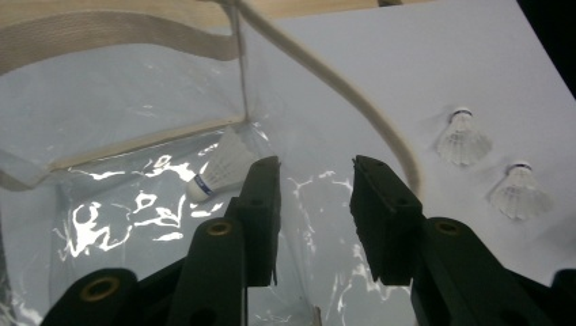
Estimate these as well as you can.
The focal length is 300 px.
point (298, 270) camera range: 319 mm
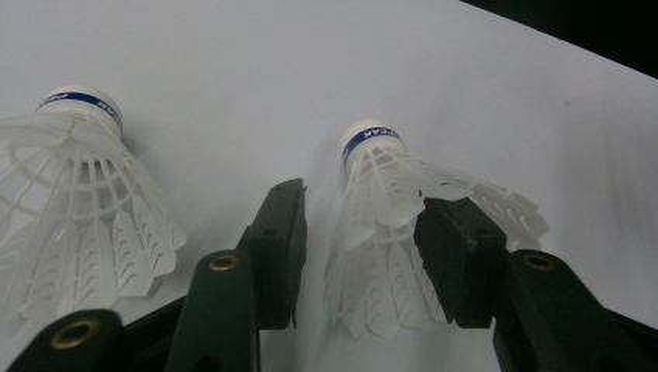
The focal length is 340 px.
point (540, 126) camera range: 192 mm
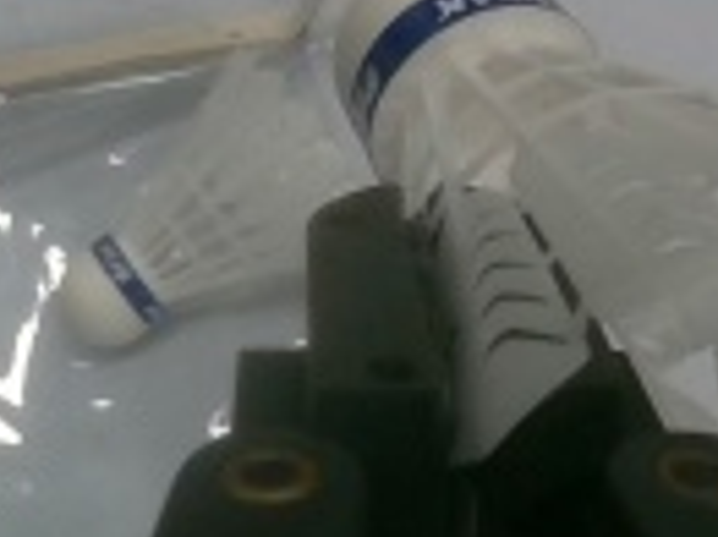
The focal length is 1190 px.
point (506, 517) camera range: 81 mm
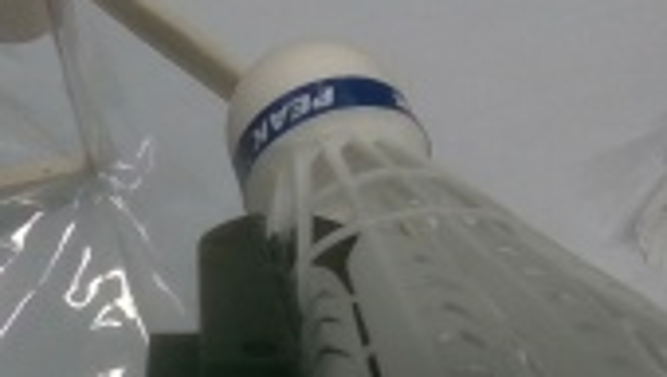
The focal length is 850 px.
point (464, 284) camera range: 98 mm
